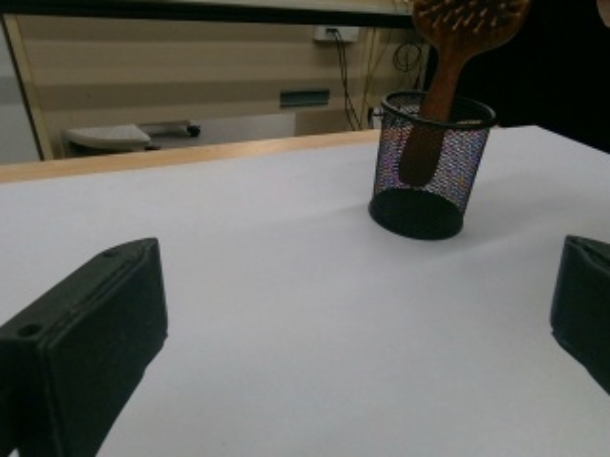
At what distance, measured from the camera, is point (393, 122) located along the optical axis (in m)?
0.305

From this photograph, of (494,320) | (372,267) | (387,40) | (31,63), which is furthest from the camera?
(387,40)

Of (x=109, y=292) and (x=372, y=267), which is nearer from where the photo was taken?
(x=109, y=292)

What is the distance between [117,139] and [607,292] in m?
1.913

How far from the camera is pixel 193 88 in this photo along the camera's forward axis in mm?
1397

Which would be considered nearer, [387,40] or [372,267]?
[372,267]

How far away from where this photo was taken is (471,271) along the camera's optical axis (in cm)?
30.0

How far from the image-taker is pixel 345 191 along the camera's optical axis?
39.8cm

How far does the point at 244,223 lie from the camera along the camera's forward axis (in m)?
0.335

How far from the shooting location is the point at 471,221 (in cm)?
36.4

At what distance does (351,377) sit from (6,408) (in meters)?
0.176

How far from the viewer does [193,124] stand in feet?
7.107

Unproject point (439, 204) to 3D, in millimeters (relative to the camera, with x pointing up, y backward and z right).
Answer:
(18, -318, 104)

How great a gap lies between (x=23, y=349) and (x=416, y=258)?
0.922 ft

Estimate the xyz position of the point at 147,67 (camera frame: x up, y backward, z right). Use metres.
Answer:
(0.503, -1.300, -0.491)

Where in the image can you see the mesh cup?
[429, 172]

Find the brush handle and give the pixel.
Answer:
(433, 115)

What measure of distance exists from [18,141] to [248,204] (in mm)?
1173

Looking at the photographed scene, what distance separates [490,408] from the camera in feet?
0.662
